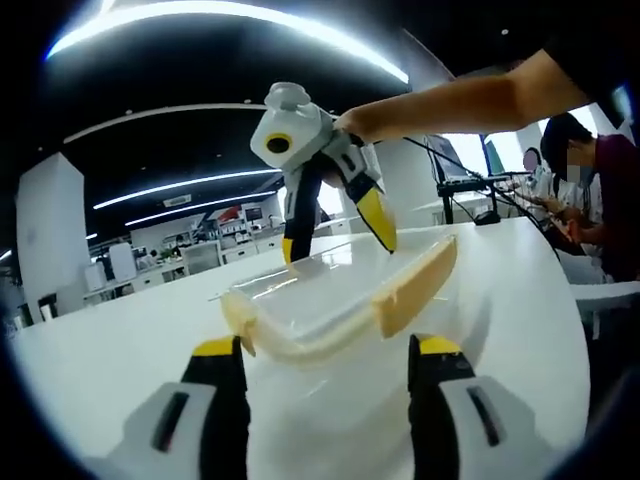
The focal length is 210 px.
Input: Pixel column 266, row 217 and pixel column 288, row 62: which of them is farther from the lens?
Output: pixel column 266, row 217
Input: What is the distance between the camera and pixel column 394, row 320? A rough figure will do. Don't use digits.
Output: nine centimetres
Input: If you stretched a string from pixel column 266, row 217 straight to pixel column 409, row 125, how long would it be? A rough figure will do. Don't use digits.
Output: five hundred eighty-nine centimetres
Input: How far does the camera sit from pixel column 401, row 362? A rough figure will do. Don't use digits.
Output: fourteen centimetres
